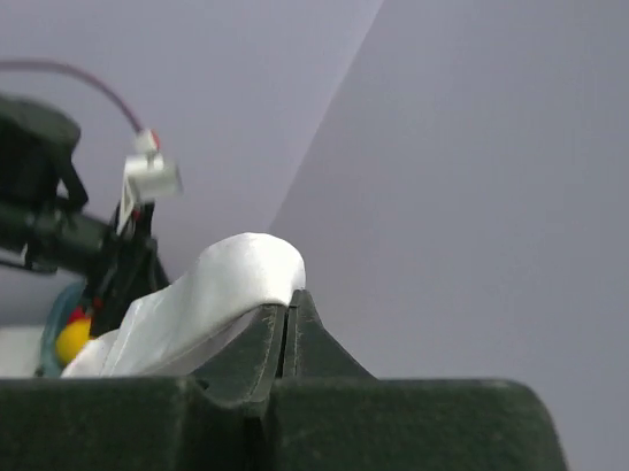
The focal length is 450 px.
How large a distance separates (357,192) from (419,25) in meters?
0.279

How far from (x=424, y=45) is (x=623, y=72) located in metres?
0.290

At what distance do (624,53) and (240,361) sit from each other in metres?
0.552

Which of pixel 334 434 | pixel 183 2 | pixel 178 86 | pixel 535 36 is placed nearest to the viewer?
pixel 334 434

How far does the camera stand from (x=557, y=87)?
1.724 feet

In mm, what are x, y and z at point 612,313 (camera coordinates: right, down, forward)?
(314, 82, 473)

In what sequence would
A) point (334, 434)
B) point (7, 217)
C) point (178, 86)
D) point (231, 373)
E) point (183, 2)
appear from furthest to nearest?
1. point (178, 86)
2. point (183, 2)
3. point (7, 217)
4. point (231, 373)
5. point (334, 434)

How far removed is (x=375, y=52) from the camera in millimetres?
768

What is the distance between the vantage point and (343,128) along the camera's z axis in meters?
0.825

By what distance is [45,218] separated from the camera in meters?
0.358

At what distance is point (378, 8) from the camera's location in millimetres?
776

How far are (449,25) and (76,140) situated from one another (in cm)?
53.3

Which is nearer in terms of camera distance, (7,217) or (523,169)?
(7,217)

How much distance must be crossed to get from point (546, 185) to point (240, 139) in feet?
1.667

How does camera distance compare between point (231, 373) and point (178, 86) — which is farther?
point (178, 86)

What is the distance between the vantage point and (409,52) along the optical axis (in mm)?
707

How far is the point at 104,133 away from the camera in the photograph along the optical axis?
2.267ft

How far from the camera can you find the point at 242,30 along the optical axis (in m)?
0.692

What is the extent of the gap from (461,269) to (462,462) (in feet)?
2.036

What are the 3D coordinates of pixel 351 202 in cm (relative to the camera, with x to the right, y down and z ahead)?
(6.5, -5.7, 79.9)

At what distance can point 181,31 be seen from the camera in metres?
0.651

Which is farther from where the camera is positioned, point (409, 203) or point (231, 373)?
point (409, 203)

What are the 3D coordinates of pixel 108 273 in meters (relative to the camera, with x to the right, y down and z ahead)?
(-0.172, 0.032, 0.373)
